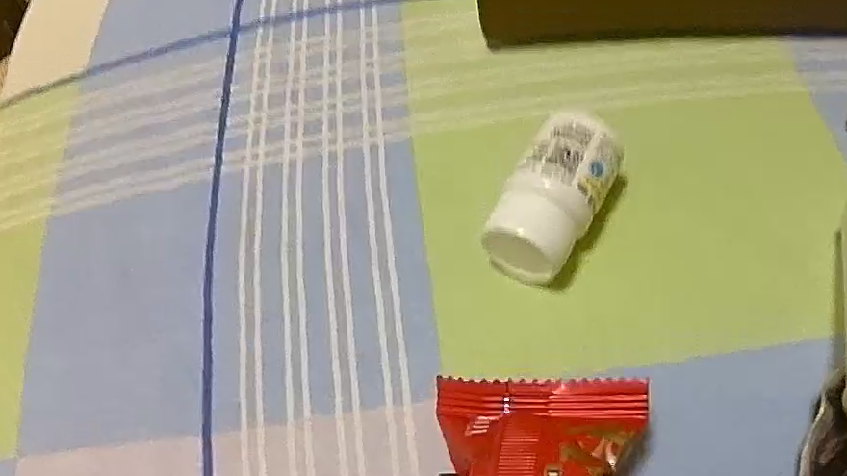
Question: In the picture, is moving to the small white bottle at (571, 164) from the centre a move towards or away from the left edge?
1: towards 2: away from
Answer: 2

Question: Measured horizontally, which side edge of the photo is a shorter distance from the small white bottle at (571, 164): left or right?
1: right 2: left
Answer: 1

